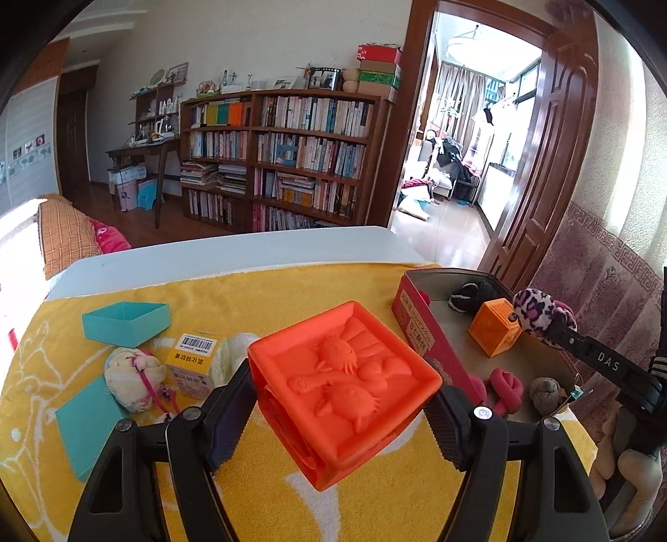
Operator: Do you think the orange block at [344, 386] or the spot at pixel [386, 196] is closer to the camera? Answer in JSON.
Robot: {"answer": "orange block at [344, 386]"}
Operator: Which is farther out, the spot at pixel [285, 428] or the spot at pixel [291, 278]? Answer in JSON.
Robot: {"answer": "spot at pixel [291, 278]"}
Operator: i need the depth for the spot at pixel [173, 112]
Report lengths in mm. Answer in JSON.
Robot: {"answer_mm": 1531}
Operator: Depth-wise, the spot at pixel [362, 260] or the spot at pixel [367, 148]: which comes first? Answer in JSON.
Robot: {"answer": "spot at pixel [362, 260]"}
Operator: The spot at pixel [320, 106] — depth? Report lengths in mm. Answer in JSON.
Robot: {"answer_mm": 1214}
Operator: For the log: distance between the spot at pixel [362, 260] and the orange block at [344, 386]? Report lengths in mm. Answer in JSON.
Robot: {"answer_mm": 398}
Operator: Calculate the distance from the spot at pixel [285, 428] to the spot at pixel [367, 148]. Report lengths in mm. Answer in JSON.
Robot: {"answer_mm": 1455}
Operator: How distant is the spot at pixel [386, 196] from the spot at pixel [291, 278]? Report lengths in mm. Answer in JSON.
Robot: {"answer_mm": 1369}
